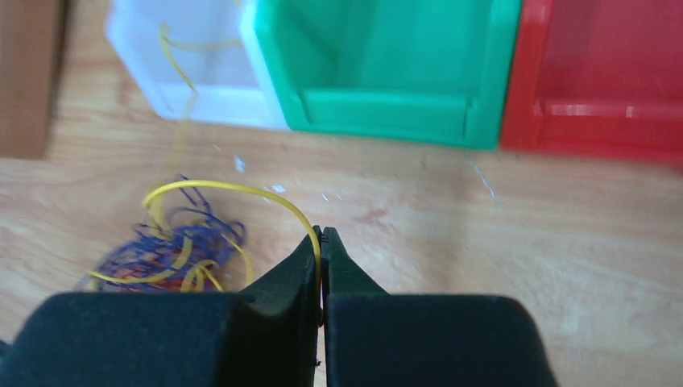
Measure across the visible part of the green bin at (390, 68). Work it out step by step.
Actual span ~ 11.9 cm
Opposite edges: (270, 74), (507, 74)
Span in pixels = 507 - 270 = 237 px
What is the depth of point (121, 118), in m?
0.333
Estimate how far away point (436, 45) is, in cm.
21.6
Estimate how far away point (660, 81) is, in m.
0.169
